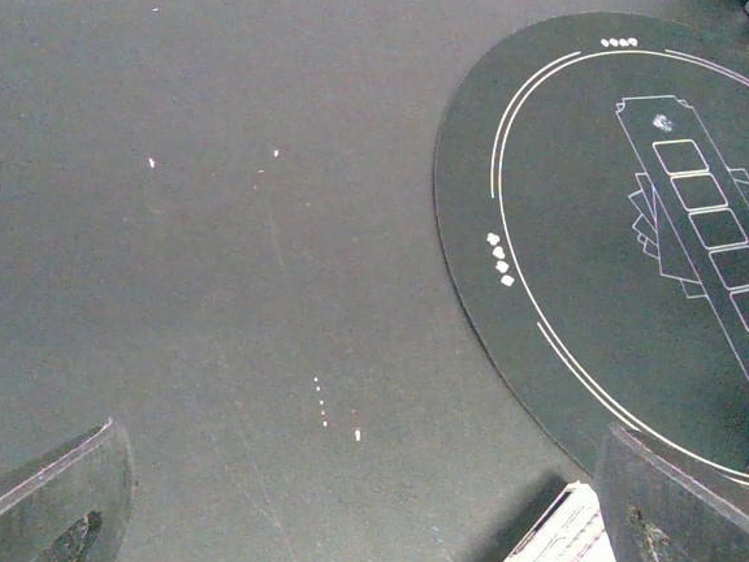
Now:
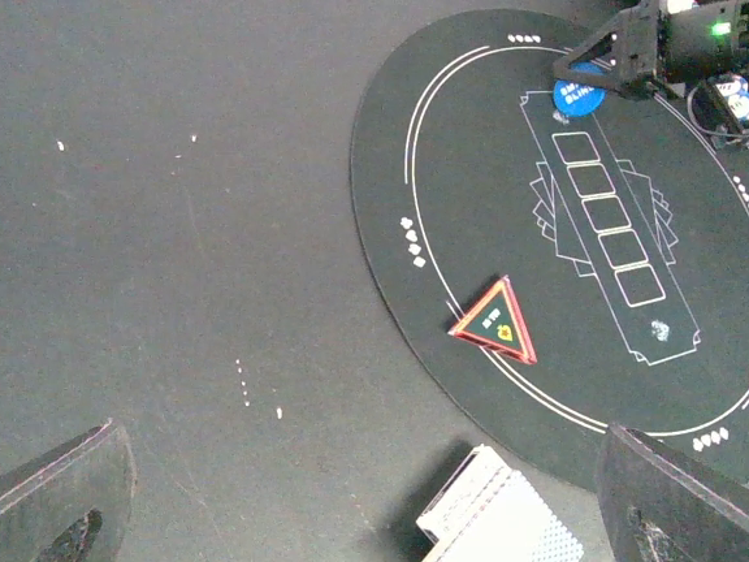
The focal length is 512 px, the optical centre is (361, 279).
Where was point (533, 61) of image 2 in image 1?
[630, 66]
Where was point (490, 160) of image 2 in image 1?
[584, 171]
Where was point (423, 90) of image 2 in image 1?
[509, 99]
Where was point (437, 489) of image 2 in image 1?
[527, 528]
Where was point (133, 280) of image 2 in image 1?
[214, 293]
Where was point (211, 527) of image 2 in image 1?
[286, 553]
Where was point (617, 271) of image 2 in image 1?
[732, 292]
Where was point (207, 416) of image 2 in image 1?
[284, 436]
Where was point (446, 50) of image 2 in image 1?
[534, 57]
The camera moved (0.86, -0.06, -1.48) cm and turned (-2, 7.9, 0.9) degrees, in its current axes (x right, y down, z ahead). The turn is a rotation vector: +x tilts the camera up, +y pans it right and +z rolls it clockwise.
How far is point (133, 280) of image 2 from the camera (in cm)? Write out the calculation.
Same point in image 1: (214, 293)
Lens distortion: small
Corrected for the turn = (214, 293) rotated by (2, -7.9, -0.9) degrees = (134, 278)
Shift in y = 278 - 280 = -2 px, too small to triangulate
Estimated depth ≈ 31.8 cm
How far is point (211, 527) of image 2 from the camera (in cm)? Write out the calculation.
Same point in image 1: (286, 553)
Lens distortion: small
Corrected for the turn = (286, 553) rotated by (2, -7.9, -0.9) degrees = (218, 540)
Shift in y = 540 - 527 = 13 px
Pixels from centre = 540 - 279 = 261 px
Depth = (focal length · move down - pixels from centre · move ahead) / shift = (512 · (-0.06) - 261 · (-1.48)) / 13 = (-30.72 - (-386.28)) / 13 = 355.56 / 13 = 27.4 cm
